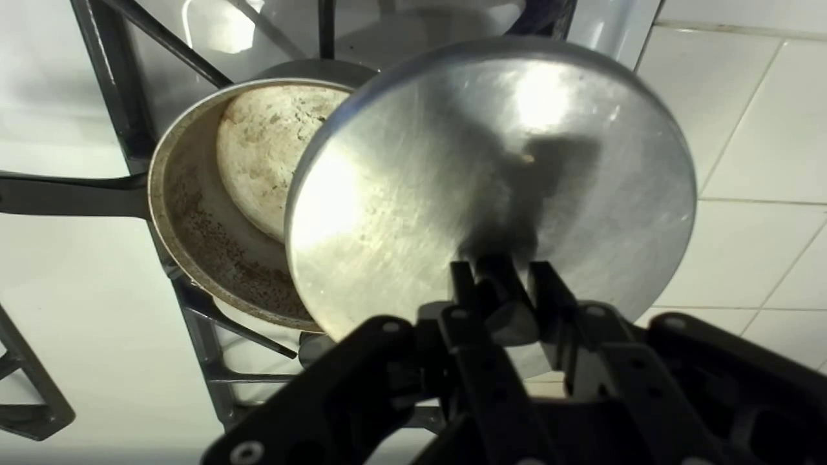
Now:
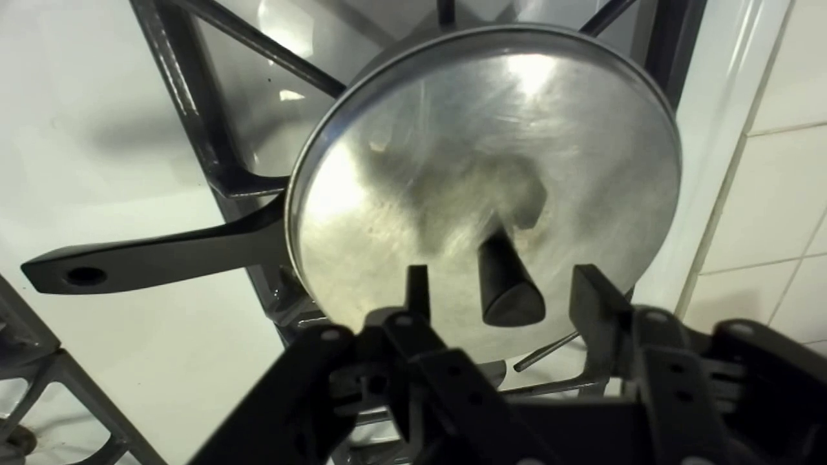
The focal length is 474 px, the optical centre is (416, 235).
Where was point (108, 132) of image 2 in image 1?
[35, 82]
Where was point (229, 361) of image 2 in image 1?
[125, 303]
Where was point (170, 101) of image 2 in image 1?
[92, 70]
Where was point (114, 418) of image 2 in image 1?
[11, 336]
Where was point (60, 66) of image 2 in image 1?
out of view
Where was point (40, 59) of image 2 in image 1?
out of view
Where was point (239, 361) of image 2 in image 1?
[134, 304]
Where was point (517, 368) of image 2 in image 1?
hidden
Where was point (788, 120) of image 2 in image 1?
hidden
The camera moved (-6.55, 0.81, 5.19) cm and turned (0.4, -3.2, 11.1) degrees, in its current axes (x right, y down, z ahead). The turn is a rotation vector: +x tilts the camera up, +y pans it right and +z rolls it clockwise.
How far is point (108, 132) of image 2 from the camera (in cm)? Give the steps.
Same point in image 1: (35, 82)
Lens distortion: small
With the camera's turn undone = (35, 82) rotated by (-0.4, 3.2, -11.1) degrees = (57, 162)
Parallax in x = 57 - 108 = -51 px
Pixels from centre = 57 - 416 = -359 px
Depth = (focal length * move right - pixels from centre * move ahead) / parallax = (474 * (-6.55) - (-359) * 5.19) / (-51) = (-3104.7 - (-1863.21)) / (-51) = -1241.49 / (-51) = 24.3 cm
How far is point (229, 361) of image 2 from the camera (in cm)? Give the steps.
Same point in image 1: (125, 303)
Lens distortion: small
With the camera's turn undone = (125, 303) rotated by (-0.4, 3.2, -11.1) degrees = (178, 355)
Parallax in x = 178 - 229 = -51 px
Pixels from centre = 178 - 416 = -238 px
Depth = (focal length * move right - pixels from centre * move ahead) / parallax = (474 * (-6.55) - (-238) * 5.19) / (-51) = (-3104.7 - (-1235.22)) / (-51) = -1869.48 / (-51) = 36.7 cm
